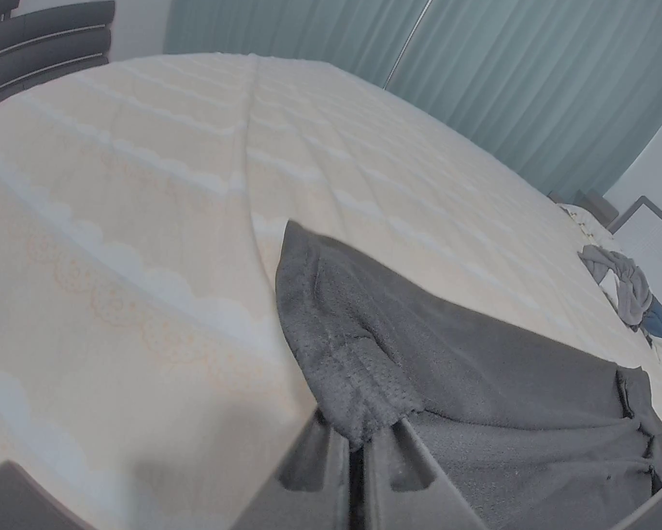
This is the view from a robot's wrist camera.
how far past pixel [565, 295] is pixel [577, 224], depth-wise
Report lengths in m. Answer: 0.662
Tell me by how much pixel [253, 228] is farther from the camera than pixel [270, 329]. Report lengths in m. Answer: 0.035
Is pixel [332, 315] in excess of 0.2m from the lens? Yes or no? Answer: no
Along the viewing direction, how far away is pixel [159, 200]? Report lengths in m. Answer: 0.129
Pixel [200, 243] is how far from the camera? Report lengths in m. Answer: 0.121
